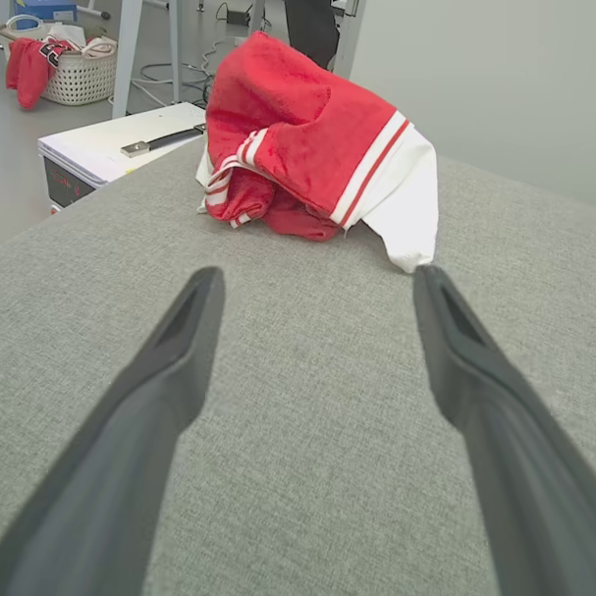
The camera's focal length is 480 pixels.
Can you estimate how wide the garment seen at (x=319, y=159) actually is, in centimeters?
approximately 10.4 cm
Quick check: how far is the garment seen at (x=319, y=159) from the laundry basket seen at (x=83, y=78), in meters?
approximately 1.169 m
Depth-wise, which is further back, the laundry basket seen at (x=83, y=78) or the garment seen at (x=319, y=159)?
the laundry basket
